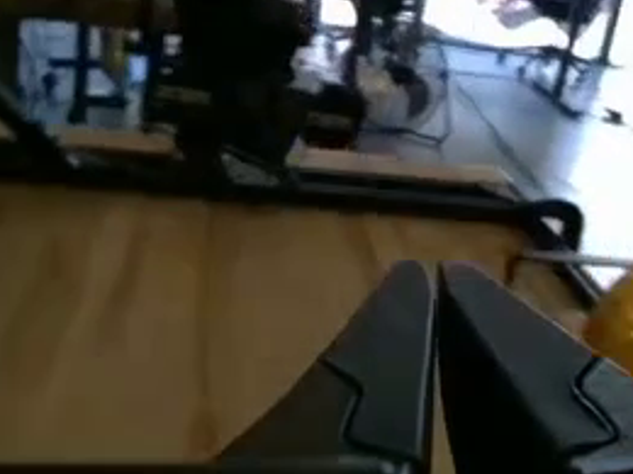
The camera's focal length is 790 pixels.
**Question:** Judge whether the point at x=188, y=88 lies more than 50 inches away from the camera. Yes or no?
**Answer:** no

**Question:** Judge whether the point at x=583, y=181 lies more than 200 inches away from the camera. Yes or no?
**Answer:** no

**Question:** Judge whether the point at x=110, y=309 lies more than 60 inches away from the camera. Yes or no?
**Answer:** no

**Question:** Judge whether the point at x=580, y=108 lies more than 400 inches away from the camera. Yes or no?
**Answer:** no

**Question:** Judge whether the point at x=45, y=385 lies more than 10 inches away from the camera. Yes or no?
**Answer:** yes

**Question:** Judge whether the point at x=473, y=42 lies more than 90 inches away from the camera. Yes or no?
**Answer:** yes

